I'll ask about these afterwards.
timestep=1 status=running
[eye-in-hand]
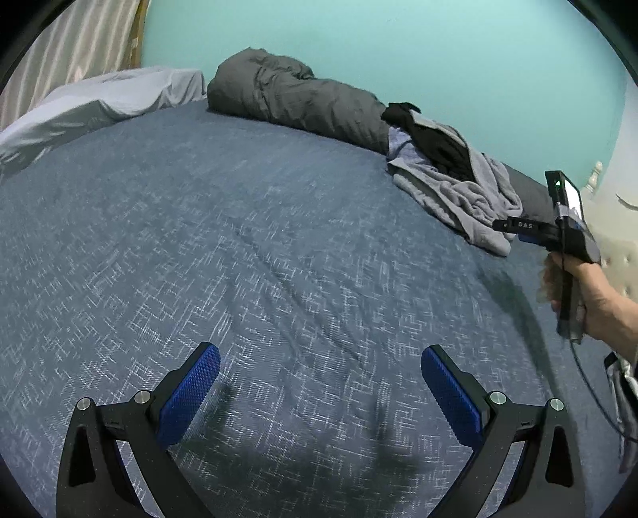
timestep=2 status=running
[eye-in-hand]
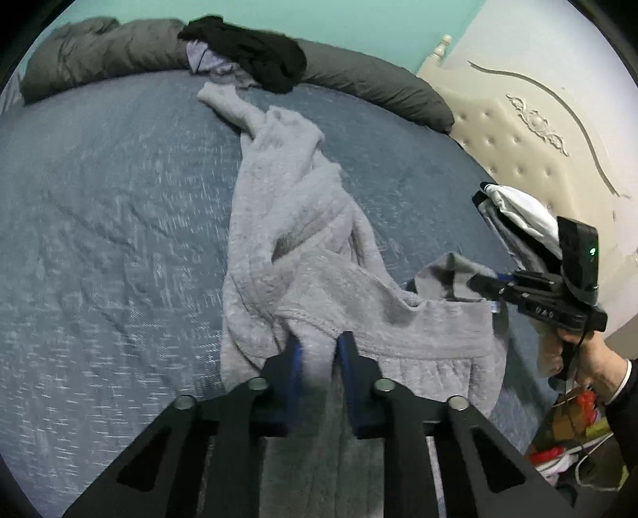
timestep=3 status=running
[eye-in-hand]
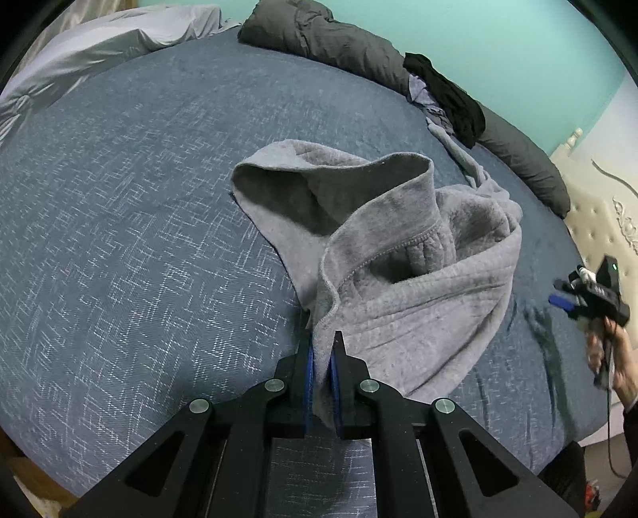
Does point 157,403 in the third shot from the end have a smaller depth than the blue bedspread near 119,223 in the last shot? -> yes
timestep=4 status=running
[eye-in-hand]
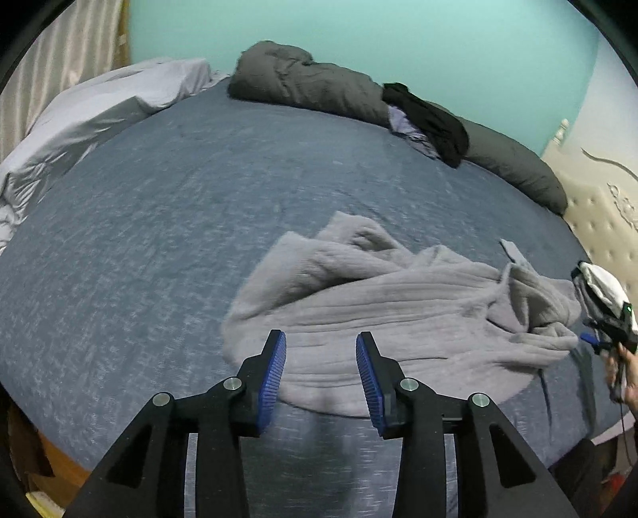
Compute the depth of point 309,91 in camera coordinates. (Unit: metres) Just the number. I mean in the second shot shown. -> 0.652
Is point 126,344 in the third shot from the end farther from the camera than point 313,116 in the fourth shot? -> no
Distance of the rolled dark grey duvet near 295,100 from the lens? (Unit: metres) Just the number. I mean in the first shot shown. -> 0.566
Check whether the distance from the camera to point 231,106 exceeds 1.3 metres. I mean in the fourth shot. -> no
